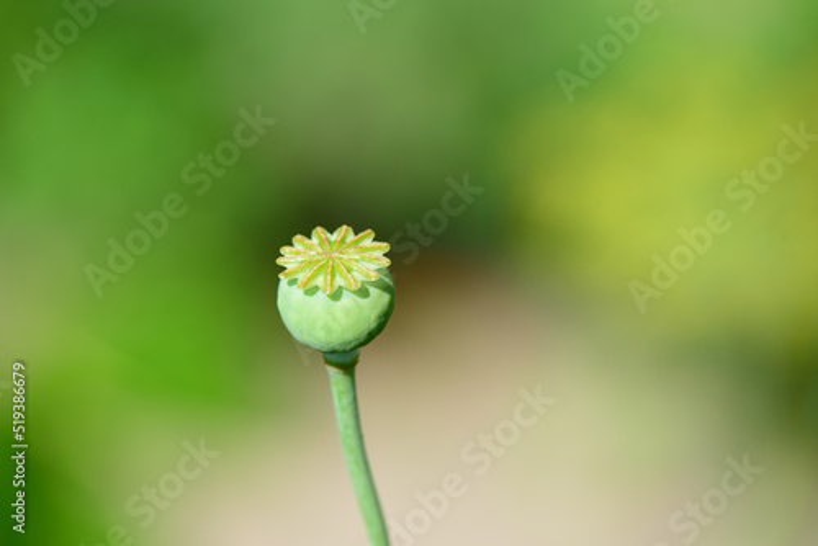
The Euclidean distance from the star-shaped stigma near (334, 259) to the green poppy seed pod near (336, 291) measures 0.01 metres.
From the viewpoint of this photo, the green poppy seed pod near (336, 291) is 0.38 metres away.
From where the picture was taken, the star-shaped stigma is about 0.38 metres away.
distance from the spot at (334, 290) to the spot at (288, 267) is roughly 0.02 metres
Measured from the camera, the spot at (288, 267) is 0.39 metres away.
Seen from the camera, the spot at (337, 324) lies at a depth of 0.38 metres.
The photo places the spot at (347, 264) at a depth of 0.38 metres.
